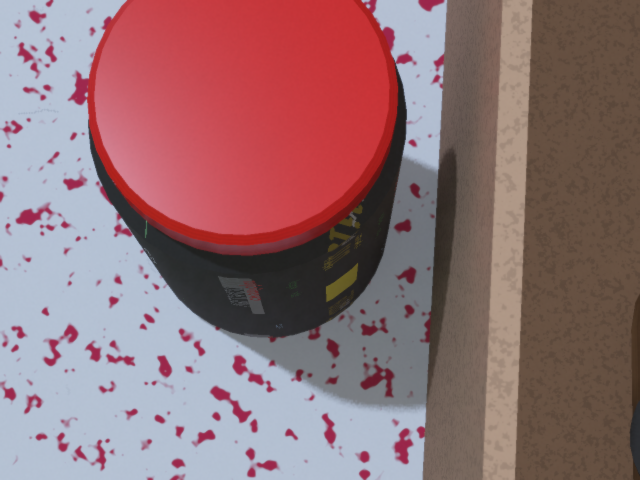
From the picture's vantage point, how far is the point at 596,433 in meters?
0.41

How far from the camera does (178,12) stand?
300 millimetres

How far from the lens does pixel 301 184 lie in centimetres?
29.1

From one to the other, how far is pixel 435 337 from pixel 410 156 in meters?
0.07

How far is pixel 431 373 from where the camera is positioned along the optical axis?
0.40 metres

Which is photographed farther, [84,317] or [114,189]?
[84,317]

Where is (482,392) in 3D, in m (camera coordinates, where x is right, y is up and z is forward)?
(0.031, -0.029, 0.251)

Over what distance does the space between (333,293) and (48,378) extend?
105 mm

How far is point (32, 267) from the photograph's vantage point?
42.3 centimetres

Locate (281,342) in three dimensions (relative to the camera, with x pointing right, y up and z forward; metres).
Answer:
(-0.012, -0.032, 0.418)

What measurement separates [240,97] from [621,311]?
173 millimetres

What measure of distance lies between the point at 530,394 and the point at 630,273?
0.05 metres

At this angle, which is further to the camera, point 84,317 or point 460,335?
point 84,317

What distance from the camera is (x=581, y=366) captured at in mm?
412

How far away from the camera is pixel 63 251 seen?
1.392 ft

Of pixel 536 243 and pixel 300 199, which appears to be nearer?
pixel 300 199

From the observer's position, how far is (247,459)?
410 millimetres
